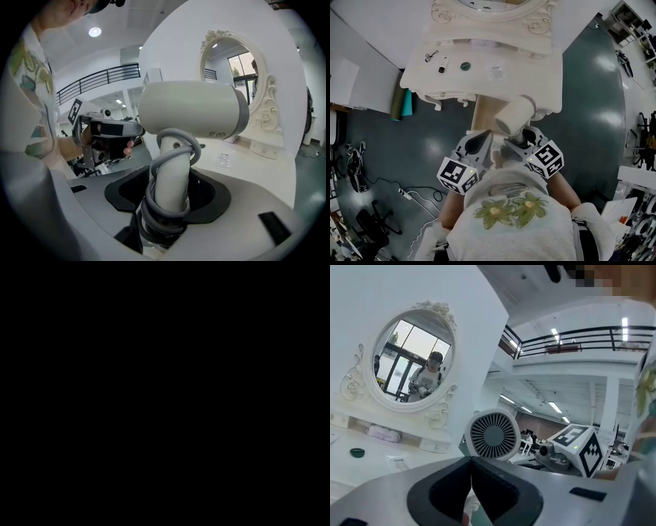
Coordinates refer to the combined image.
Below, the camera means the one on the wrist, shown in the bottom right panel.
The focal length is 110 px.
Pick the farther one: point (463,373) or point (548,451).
Point (463,373)
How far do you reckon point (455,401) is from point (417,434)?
Approximately 322 millimeters
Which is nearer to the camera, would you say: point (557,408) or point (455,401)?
Point (455,401)
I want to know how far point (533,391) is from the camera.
Approximately 4106 millimeters
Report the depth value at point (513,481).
Approximately 63 millimeters
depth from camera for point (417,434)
Approximately 453 millimeters
